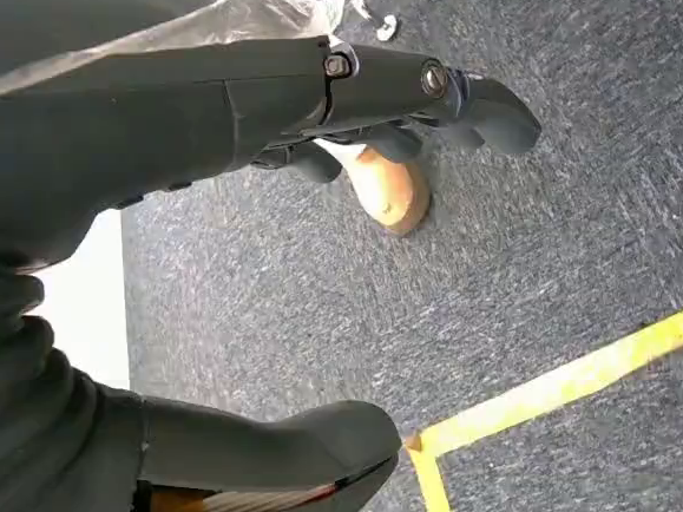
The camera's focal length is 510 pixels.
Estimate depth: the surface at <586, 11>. around 63.9 cm
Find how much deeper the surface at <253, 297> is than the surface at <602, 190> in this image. around 53.2 cm
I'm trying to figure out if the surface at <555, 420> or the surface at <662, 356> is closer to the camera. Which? the surface at <662, 356>
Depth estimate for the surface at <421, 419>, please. around 73.7 cm
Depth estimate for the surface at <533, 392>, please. around 61.3 cm
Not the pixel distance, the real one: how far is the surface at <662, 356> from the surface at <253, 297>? around 81.1 cm
